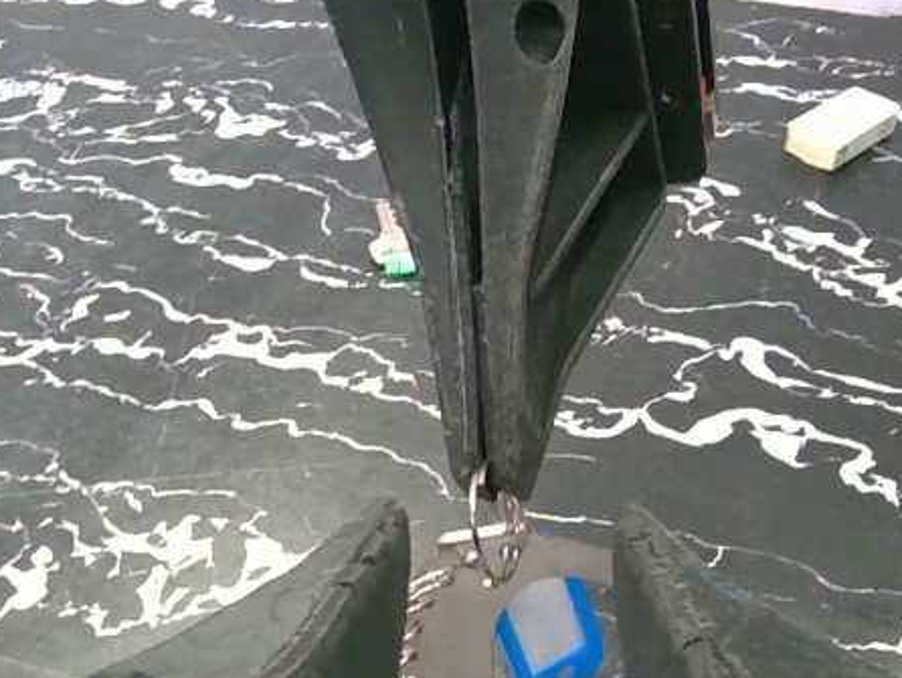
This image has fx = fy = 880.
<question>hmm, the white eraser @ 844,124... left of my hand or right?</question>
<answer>Right</answer>
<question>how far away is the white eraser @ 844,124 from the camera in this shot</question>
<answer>17.9 inches</answer>
